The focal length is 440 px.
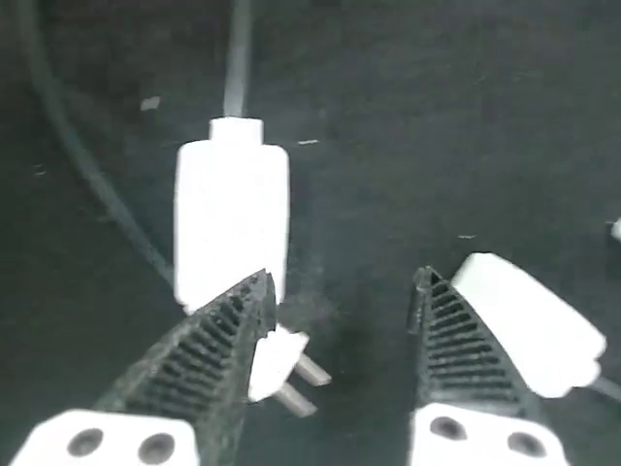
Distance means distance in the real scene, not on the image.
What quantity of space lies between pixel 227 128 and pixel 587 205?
0.412ft

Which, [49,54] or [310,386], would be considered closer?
[49,54]

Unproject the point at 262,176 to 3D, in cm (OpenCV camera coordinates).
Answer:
(-1.3, -1.6, 13.4)

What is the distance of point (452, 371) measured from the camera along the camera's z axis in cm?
8.9

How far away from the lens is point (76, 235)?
146 mm

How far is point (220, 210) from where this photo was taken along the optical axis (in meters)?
0.133

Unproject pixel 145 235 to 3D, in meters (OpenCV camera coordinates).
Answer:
(-0.053, 0.003, 0.147)

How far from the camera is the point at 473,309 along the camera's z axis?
10.4 cm

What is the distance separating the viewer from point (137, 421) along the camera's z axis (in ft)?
0.248

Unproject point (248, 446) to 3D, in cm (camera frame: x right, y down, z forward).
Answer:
(-2.1, 8.3, 16.8)

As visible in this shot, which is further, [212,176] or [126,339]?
[126,339]

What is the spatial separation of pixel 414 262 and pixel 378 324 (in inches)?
1.03

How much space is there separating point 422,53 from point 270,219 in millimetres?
71

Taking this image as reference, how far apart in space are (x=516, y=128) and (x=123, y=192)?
131 millimetres

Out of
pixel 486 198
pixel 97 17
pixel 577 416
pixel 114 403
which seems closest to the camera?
pixel 114 403

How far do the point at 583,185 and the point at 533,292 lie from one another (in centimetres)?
4.5

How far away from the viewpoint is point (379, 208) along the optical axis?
0.150 m

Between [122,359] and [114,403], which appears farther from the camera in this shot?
[122,359]

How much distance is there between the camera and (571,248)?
0.517 ft

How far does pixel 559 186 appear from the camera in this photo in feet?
0.499

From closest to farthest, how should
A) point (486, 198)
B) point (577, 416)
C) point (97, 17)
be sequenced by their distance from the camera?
point (97, 17)
point (486, 198)
point (577, 416)

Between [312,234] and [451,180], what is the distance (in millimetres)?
50

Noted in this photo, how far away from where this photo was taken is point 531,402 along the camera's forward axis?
80 mm
